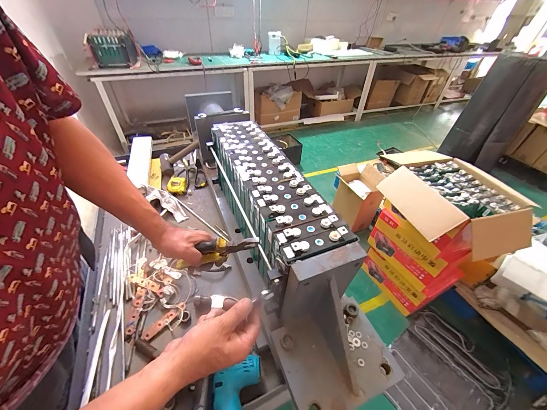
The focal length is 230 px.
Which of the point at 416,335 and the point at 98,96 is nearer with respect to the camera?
the point at 416,335

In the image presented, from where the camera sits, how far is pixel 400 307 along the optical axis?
1.313m

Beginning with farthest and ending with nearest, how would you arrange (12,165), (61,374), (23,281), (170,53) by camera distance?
(170,53)
(61,374)
(23,281)
(12,165)

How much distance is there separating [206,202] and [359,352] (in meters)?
0.680

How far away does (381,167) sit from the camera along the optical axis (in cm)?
205.1

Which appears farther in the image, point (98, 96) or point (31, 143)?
point (98, 96)

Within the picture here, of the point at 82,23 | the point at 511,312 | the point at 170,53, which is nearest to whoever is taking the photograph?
the point at 511,312

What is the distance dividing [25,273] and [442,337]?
5.292ft

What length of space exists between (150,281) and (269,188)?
430mm

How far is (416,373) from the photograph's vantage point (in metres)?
1.075

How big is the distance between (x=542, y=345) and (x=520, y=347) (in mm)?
85

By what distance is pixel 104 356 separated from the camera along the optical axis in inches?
20.03

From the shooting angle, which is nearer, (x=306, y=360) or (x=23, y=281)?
(x=23, y=281)

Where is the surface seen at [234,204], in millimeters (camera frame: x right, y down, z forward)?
(-121, -3, 720)

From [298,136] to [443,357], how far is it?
2275 mm

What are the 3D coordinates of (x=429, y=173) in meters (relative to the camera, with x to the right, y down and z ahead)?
(0.721, -0.143, 1.063)

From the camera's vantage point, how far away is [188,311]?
586 mm

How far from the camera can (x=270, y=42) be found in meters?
2.303

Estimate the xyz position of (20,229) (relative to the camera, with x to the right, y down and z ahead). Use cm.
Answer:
(-23.8, 2.3, 21.7)

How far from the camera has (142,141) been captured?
107.3 centimetres

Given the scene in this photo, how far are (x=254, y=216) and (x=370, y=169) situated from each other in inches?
56.47

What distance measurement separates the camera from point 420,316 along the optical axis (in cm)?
128.4

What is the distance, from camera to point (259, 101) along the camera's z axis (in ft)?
8.697
